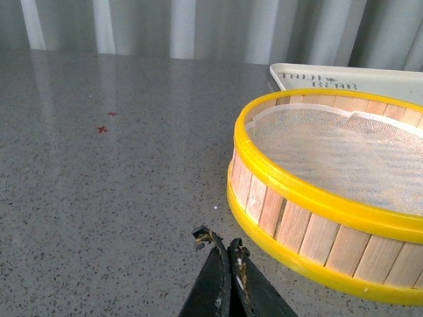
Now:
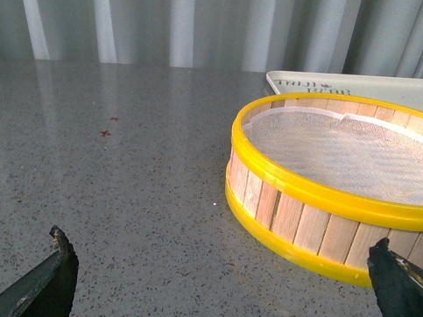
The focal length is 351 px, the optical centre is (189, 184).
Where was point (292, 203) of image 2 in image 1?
[298, 212]
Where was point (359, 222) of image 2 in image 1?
[370, 235]
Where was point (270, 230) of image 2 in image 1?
[274, 238]
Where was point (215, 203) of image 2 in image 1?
[215, 207]
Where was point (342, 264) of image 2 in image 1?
[351, 277]
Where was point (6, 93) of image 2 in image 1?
[0, 85]
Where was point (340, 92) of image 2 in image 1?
[346, 86]
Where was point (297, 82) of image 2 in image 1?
[301, 76]
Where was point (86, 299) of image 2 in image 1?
[78, 313]
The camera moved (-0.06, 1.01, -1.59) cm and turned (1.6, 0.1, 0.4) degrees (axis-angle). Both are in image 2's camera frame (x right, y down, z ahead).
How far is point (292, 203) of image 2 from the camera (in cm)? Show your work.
In image 1: (298, 212)
Lens distortion: small
With the camera's turn undone = (298, 212) rotated by (-1.6, -0.1, -0.4) degrees = (298, 221)
Parallax in y = 221 - 203 = 18 px
Pixels from centre = 221 - 184 = 37 px
Depth = (focal length * move down - pixels from centre * move ahead) / parallax = (351 * 1.01 - 37 * (-1.59)) / 18 = (354.51 - (-58.83)) / 18 = 413.34 / 18 = 23.0 cm
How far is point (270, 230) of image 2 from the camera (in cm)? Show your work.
In image 1: (274, 238)
Lens distortion: small
With the camera's turn undone = (274, 238) rotated by (-1.6, -0.1, -0.4) degrees = (274, 247)
Parallax in y = 247 - 230 = 17 px
Pixels from centre = 247 - 184 = 63 px
Depth = (focal length * move down - pixels from centre * move ahead) / parallax = (351 * 1.01 - 63 * (-1.59)) / 17 = (354.51 - (-100.17)) / 17 = 454.68 / 17 = 26.7 cm
